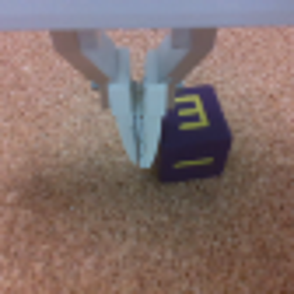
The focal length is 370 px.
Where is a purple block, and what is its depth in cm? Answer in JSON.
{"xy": [197, 141], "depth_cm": 18.6}
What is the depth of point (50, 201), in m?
0.19
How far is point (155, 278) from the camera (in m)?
0.17
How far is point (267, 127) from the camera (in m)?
0.22
